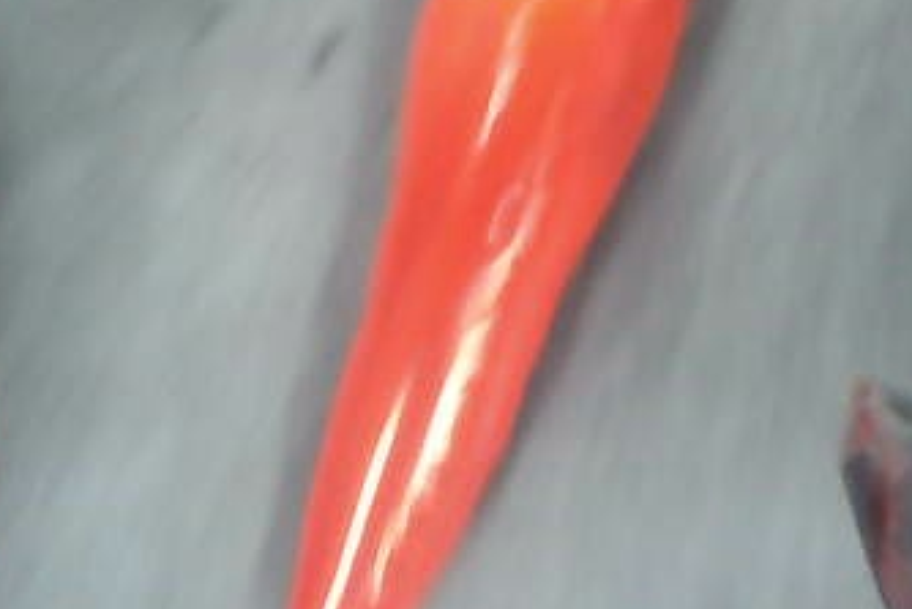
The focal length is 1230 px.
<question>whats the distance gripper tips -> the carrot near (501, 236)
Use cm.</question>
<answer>Distance is 6.6 centimeters.</answer>
